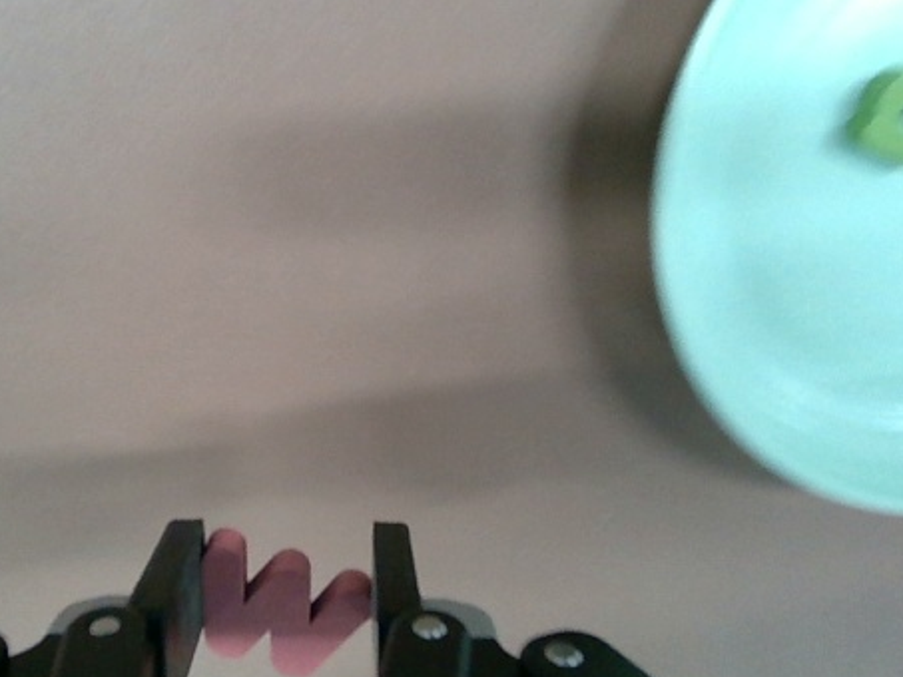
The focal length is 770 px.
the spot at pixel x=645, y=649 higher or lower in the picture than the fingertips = lower
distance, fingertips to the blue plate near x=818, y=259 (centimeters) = 16.9
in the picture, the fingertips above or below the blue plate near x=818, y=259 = below
